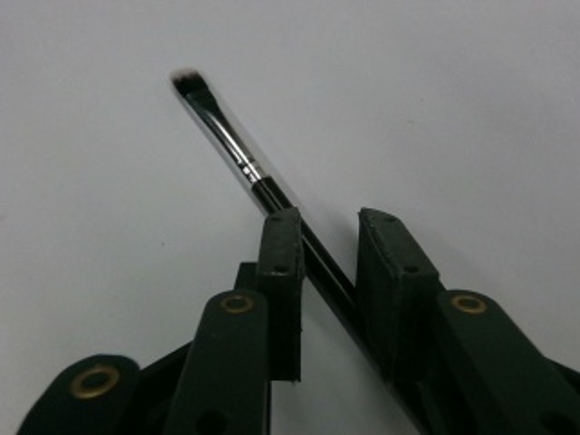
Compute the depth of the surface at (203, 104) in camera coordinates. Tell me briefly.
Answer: I'd say 132 mm.
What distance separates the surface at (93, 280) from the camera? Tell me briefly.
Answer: Roughly 114 mm from the viewpoint.
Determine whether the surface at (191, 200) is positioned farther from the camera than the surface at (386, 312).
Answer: yes
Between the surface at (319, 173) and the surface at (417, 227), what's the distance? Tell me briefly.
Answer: Estimated: 33 mm.
